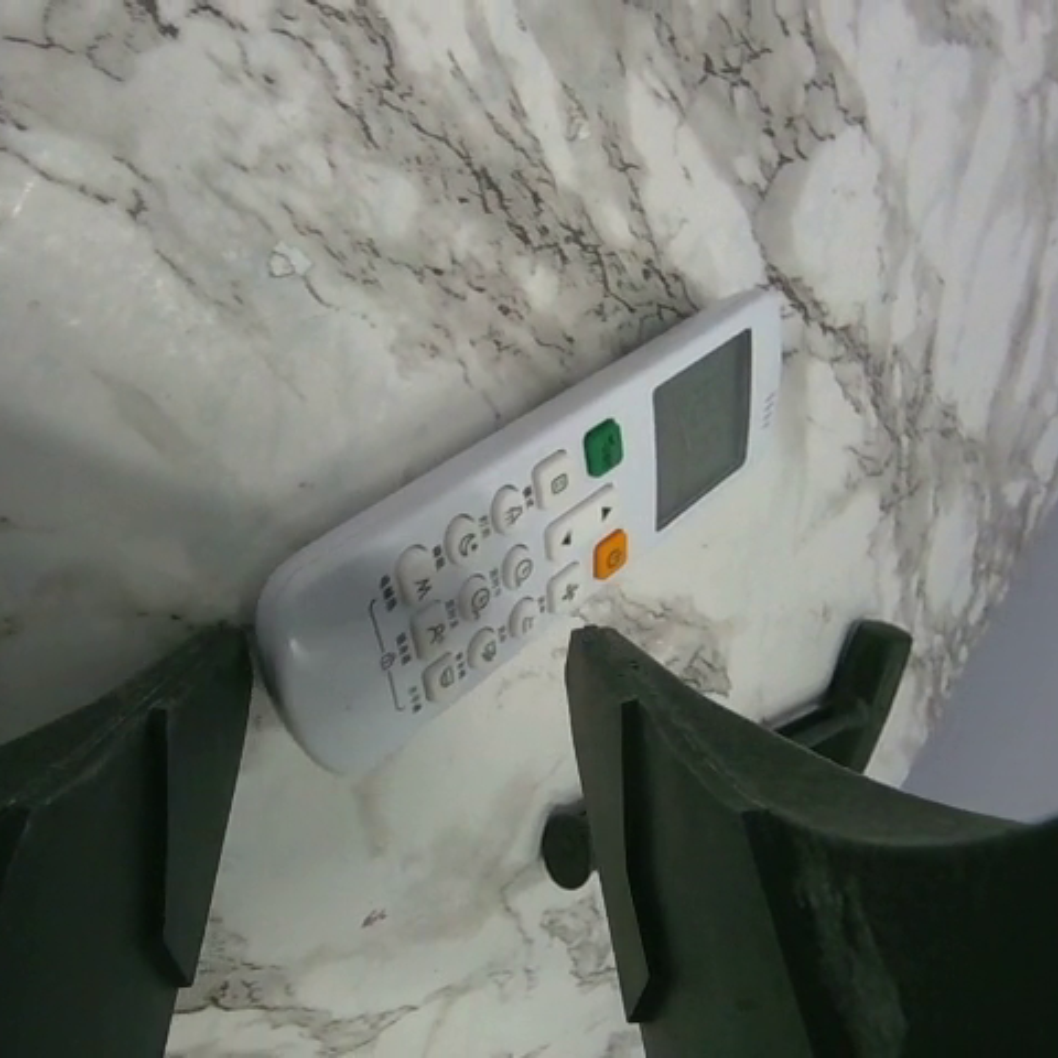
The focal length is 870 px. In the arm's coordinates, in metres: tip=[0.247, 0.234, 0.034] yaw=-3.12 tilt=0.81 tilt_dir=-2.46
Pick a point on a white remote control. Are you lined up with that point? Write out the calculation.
White remote control: pixel (386, 618)
Where the gripper would land, going straight down: (388, 637)
Offset right in the image: about -0.001 m
Offset up in the image: about 0.003 m
Image right, in the arm's axes = (cos(yaw), sin(yaw)) = (cos(-3.12), sin(-3.12)) = (-1.000, -0.022)
Image up, in the arm's axes = (-sin(yaw), cos(yaw)) = (0.022, -1.000)
Move = offset right * image right + offset up * image up = -0.001 * (-1.000, -0.022) + 0.003 * (0.022, -1.000) = (0.001, -0.003) m
Goal = tip + move = (0.247, 0.234) + (0.001, -0.003) = (0.248, 0.231) m
Distance to move = sqrt(0.001^2 + (-0.003)^2) = 0.003 m
Lined up (within 0.02 m)? 0.003 < 0.02, so yes
